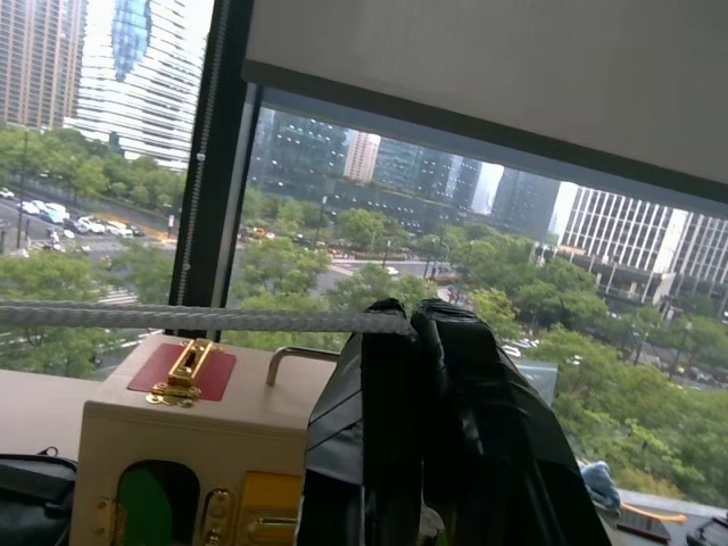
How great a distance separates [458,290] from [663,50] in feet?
1.546

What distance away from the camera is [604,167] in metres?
0.666

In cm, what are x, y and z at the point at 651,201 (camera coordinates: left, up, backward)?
(-52.4, 13.8, -79.0)

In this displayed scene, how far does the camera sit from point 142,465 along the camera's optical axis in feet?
0.941

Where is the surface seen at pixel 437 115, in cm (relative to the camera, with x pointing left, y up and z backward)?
(-10.9, 22.9, -62.2)

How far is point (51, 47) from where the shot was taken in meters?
0.660

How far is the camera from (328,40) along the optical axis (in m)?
0.582

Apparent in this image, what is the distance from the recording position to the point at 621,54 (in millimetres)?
633

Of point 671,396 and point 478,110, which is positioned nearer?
point 478,110

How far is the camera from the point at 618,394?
0.864 meters

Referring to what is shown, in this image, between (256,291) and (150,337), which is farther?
(256,291)

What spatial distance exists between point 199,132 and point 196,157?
0.129ft

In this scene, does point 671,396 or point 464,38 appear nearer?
point 464,38

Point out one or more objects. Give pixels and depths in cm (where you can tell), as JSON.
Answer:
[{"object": "brass latch", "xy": [181, 369], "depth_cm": 33.5}, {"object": "cord", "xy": [192, 316]}]

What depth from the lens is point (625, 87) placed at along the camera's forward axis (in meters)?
0.642

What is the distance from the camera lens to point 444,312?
0.268 ft

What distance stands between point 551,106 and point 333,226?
1.233 feet

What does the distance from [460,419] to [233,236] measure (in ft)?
2.288
